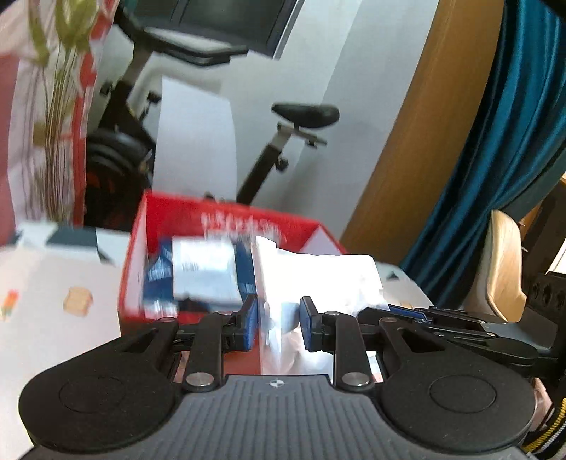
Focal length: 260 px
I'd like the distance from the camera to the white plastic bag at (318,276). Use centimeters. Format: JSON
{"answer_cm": 18.5}

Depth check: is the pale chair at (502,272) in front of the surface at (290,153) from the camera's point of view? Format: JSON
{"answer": true}

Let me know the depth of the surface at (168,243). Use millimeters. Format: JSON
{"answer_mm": 363}

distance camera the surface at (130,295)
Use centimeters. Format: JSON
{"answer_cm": 21.1}

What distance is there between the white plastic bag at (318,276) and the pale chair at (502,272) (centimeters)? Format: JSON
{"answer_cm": 71.9}

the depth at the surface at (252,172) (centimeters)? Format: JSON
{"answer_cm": 95.5}

